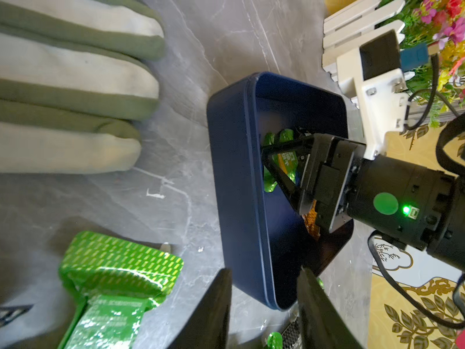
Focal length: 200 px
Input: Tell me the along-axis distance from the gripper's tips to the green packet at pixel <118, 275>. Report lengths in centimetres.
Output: roughly 2.0 cm
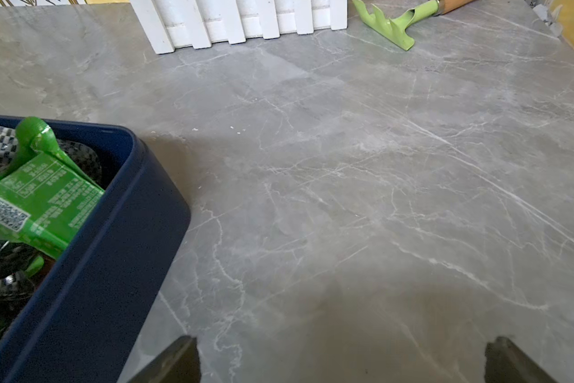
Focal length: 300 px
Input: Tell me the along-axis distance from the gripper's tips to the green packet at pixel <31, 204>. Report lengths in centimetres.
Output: roughly 5.6 cm
